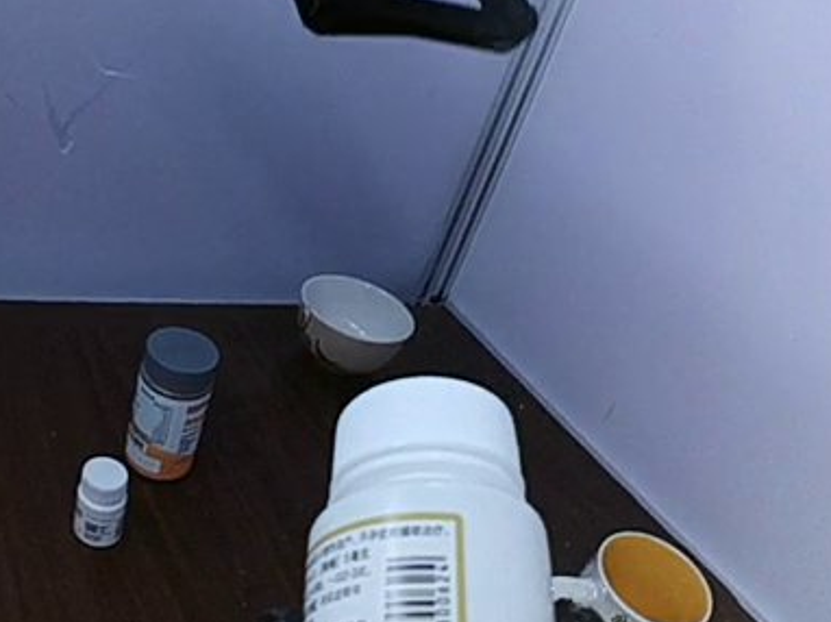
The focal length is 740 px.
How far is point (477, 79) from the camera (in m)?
0.873
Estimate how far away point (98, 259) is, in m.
0.718
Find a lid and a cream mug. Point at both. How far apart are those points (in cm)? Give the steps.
Lid: at (181, 357), depth ≈ 47.2 cm
Cream mug: at (647, 590), depth ≈ 45.1 cm
Offset in the image plane ≈ 35.3 cm
Depth offset = 47.2 − 45.1 = 2.1 cm
Total distance = √(offset in the image plane² + depth offset²) = √(35.3² + 2.1²) = 35.4 cm
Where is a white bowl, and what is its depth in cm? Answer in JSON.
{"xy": [360, 351], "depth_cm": 68.5}
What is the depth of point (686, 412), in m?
0.707
